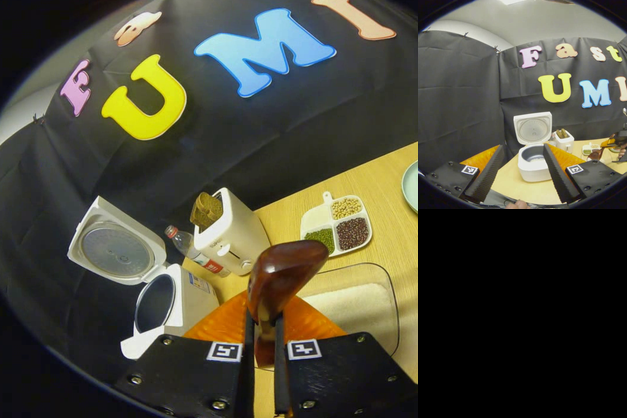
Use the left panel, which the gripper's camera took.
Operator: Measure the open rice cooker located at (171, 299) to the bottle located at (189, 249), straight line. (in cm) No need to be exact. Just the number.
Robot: 15
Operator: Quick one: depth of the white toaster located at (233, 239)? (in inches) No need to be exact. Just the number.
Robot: 15
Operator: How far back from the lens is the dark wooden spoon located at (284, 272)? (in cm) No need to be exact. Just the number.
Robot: 7
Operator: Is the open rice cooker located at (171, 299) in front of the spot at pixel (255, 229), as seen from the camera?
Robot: Yes
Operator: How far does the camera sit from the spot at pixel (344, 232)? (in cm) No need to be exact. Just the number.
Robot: 31
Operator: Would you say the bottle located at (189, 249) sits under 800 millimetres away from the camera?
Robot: Yes
